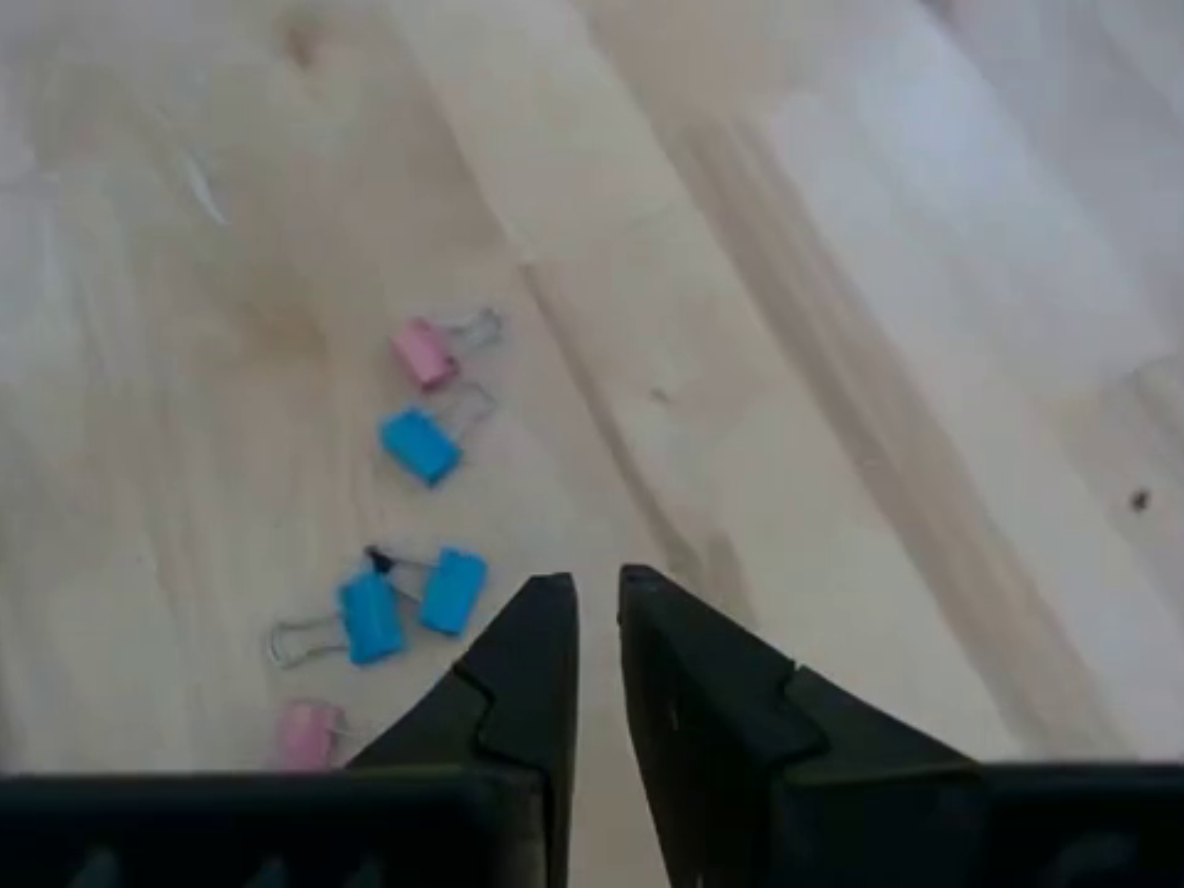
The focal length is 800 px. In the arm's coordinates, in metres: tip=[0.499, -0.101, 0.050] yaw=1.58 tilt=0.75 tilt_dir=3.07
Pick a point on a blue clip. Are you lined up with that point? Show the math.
Blue clip: pixel (455, 580)
Spot straight below the gripper: (547, 651)
Offset right in the image ≈ -0.018 m
Offset up in the image ≈ 0.012 m
Image right, in the arm's axes = (cos(yaw), sin(yaw)) = (cos(1.58), sin(1.58)) = (-0.009, 1.000)
Image up, in the arm's axes = (-sin(yaw), cos(yaw)) = (-1.000, -0.009)
Move = offset right * image right + offset up * image up = -0.018 * (-0.009, 1.000) + 0.012 * (-1.000, -0.009) = (-0.012, -0.018) m
New position = tip + move = (0.499, -0.101) + (-0.012, -0.018) = (0.487, -0.119) m
Distance to move = sqrt((-0.012)^2 + (-0.018)^2) = 0.022 m
Lined up (within 0.02 m)? 0.022 >= 0.02, so no
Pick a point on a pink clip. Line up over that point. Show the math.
Pink clip: pixel (423, 349)
Spot straight below the gripper: (547, 651)
Offset right in the image ≈ -0.026 m
Offset up in the image ≈ 0.063 m
Image right, in the arm's axes = (cos(yaw), sin(yaw)) = (cos(1.58), sin(1.58)) = (-0.009, 1.000)
Image up, in the arm's axes = (-sin(yaw), cos(yaw)) = (-1.000, -0.009)
Move = offset right * image right + offset up * image up = -0.026 * (-0.009, 1.000) + 0.063 * (-1.000, -0.009) = (-0.063, -0.027) m
New position = tip + move = (0.499, -0.101) + (-0.063, -0.027) = (0.436, -0.128) m
Distance to move = sqrt((-0.063)^2 + (-0.027)^2) = 0.069 m
Lined up before moving (within 0.02 m)? 0.069 >= 0.02, so no
